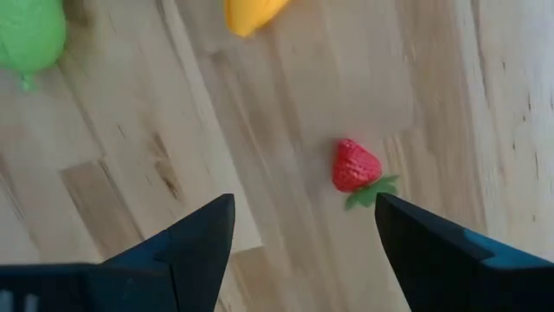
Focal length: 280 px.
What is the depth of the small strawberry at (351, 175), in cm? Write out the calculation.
Physical size ≈ 3.4 cm
Edge pixels: (334, 184), (378, 161)
Size in the image = √((378 − 334)² + (184 − 161)²) = 50 px
Distance from the camera = focal length × physical size ÷ size in the image = 280 × 3.4 ÷ 50 = 19.0 cm
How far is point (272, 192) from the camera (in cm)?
20.7
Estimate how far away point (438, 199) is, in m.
0.202
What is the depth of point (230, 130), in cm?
19.7
